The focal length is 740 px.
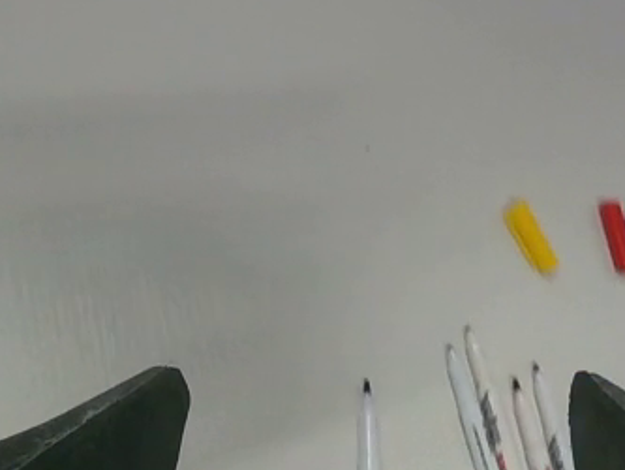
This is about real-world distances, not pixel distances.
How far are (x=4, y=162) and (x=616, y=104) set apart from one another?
35.5 cm

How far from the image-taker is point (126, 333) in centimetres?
30.0

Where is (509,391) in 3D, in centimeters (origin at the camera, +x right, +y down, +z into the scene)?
(9.7, 7.7, 35.0)

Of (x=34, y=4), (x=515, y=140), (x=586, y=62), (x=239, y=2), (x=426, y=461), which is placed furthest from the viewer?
(x=586, y=62)

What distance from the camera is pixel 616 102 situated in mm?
462

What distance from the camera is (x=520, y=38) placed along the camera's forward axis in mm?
451

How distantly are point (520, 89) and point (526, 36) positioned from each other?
4.2 centimetres

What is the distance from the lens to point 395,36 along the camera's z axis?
41.3 cm

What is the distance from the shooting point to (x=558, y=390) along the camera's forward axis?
36.0cm

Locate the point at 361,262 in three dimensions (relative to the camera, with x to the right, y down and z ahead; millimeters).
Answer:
(24, 13, 350)

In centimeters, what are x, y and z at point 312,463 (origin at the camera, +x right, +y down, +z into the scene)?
(0.0, 9.6, 30.4)

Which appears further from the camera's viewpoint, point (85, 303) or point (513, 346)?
point (513, 346)

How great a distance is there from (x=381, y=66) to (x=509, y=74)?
0.086 m

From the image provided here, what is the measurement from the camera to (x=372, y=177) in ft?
1.217

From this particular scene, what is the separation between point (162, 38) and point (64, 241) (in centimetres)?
11.1

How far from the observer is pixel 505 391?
1.145 feet

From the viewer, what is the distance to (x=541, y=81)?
17.43 inches

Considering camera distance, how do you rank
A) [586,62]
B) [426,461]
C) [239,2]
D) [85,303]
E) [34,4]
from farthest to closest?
[586,62] > [239,2] > [34,4] > [426,461] > [85,303]

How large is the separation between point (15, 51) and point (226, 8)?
0.101 m

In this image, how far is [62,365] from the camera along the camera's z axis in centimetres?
28.7

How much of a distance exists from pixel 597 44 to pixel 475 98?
12.1 centimetres

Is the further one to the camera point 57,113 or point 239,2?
point 239,2
